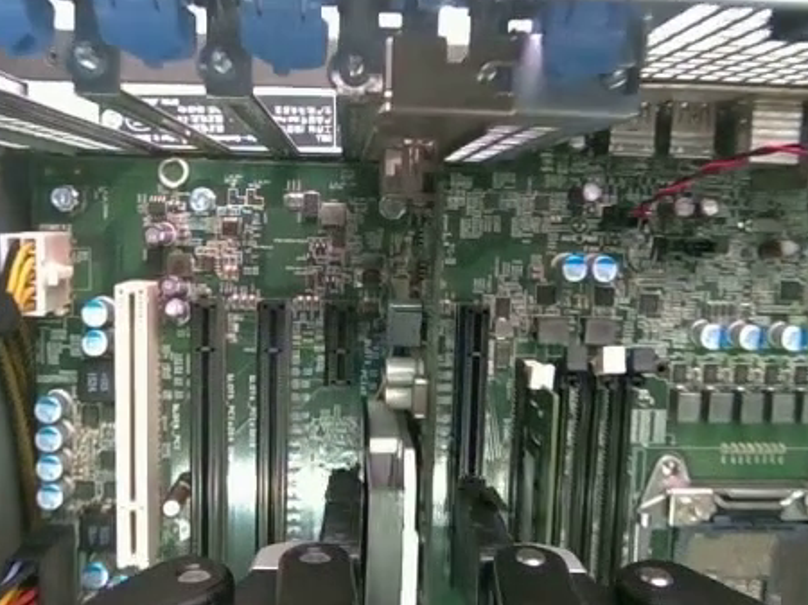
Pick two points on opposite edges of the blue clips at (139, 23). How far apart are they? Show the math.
Actual size ≈ 1.3 cm
Edge pixels: (96, 23), (194, 23)
Size in the image = 194 - 96 = 98 px
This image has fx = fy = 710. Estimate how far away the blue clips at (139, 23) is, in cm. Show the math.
Distance = focal length × actual size / size in the image = 710 × 1.3 / 98 = 9.4 cm
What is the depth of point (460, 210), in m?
0.22
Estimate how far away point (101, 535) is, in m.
0.22
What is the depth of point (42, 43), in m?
0.10
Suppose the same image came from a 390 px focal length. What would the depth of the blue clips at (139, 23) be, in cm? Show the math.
Distance = focal length × actual size / size in the image = 390 × 1.3 / 98 = 5.2 cm
